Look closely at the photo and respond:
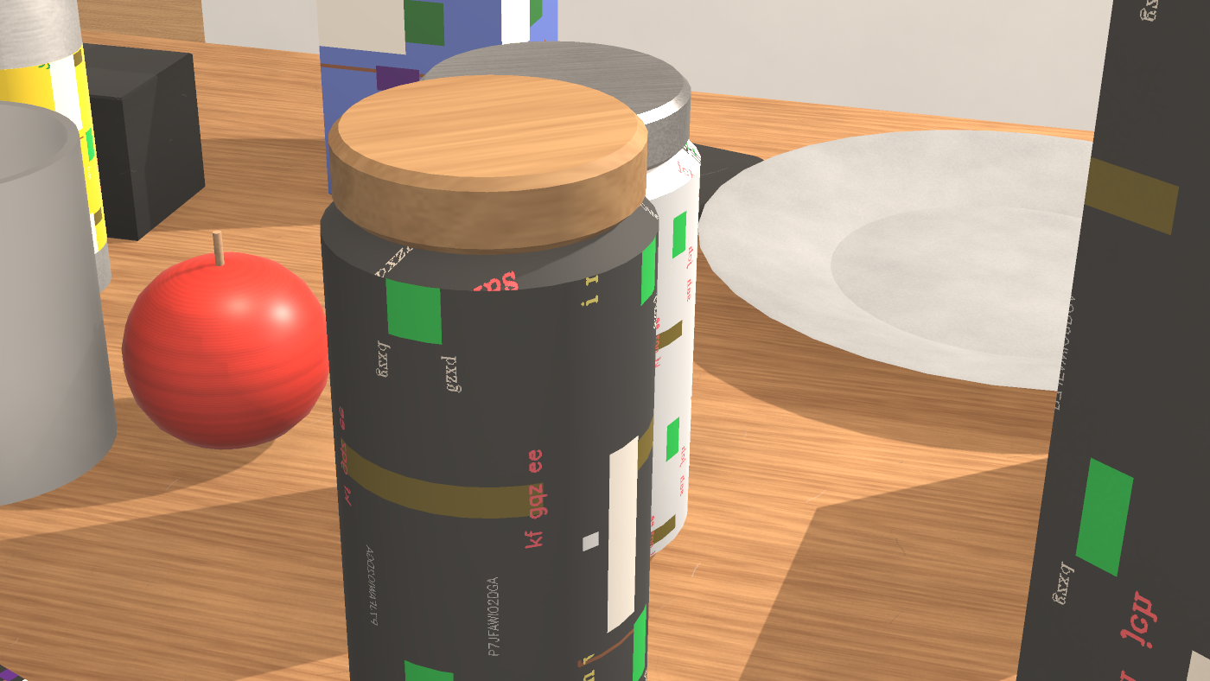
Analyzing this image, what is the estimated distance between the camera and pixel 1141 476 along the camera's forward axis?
0.268 m

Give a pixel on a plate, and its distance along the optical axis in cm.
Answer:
(913, 248), 65.7 cm

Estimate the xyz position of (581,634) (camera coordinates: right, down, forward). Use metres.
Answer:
(-0.005, 0.059, 0.359)

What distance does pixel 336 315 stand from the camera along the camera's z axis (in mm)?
339

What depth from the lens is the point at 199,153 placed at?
70.4cm

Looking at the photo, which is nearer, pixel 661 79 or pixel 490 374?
pixel 490 374

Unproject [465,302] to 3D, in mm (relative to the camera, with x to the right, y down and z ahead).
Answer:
(-25, -7, 319)

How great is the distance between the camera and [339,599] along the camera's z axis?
18.16 inches

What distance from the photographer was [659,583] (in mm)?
469

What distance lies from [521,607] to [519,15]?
369 millimetres

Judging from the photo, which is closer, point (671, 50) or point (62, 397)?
point (62, 397)

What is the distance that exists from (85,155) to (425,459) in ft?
1.031

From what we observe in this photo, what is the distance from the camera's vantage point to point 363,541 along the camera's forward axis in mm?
356

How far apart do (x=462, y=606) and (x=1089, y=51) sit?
710 millimetres

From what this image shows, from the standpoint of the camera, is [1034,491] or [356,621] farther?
[1034,491]

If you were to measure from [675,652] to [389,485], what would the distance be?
0.413ft

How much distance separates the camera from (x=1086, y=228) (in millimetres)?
263

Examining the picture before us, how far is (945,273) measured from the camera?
637 millimetres
